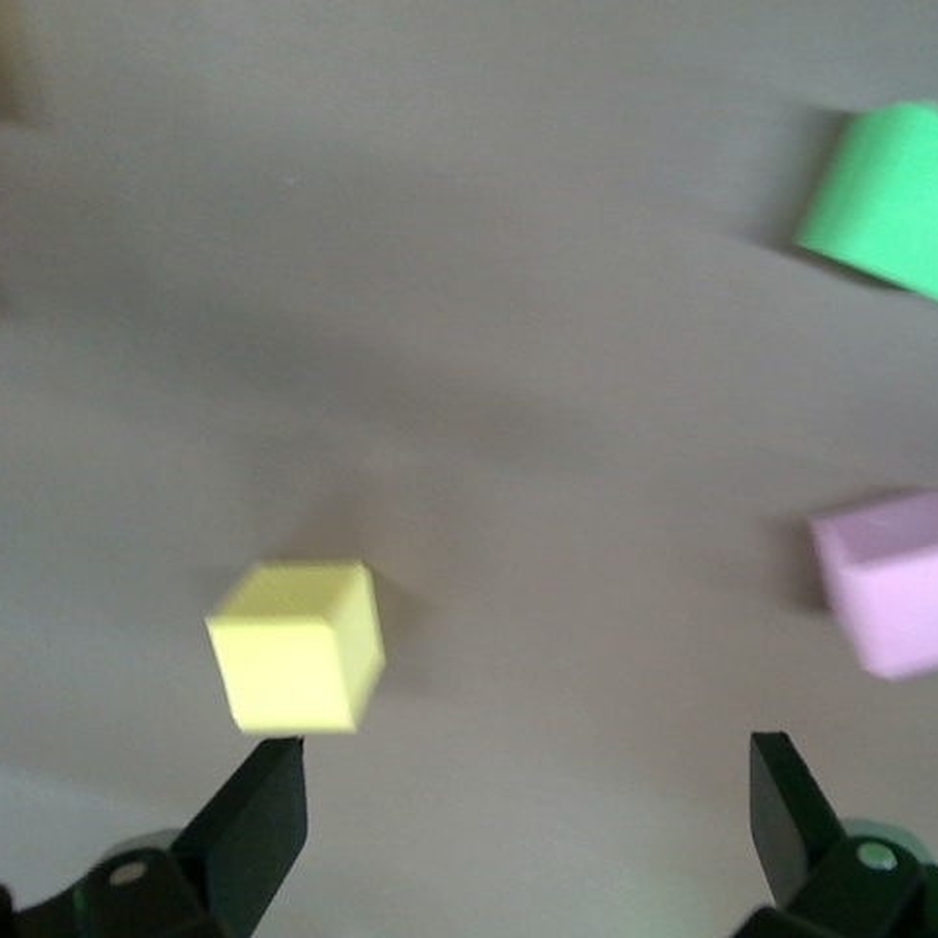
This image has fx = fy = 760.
Q: Measured directly from the gripper's fingertips, is the yellow block at <296, 636> at most 0.53 metres away? Answer yes or no.
A: yes
Q: Is the green block at <931, 204> located up or down from the yellow block at <296, 636>, as seen in the picture?
A: up
Q: With the purple cube at <917, 575> as reference, answer right or left: where is the yellow block at <296, 636> in the image?
A: left
Q: If the purple cube at <917, 575> is your reference, is the green block at <931, 204> up or down in this image?
A: up
Q: Horizontally speaking, does the green block at <931, 204> need to move left or right to be in the middle of the image?
A: left
Q: If the gripper moves 0.1 metres straight forward, do its fingertips overshoot the position level with the purple cube at <917, 575>? Answer yes or no.
A: no
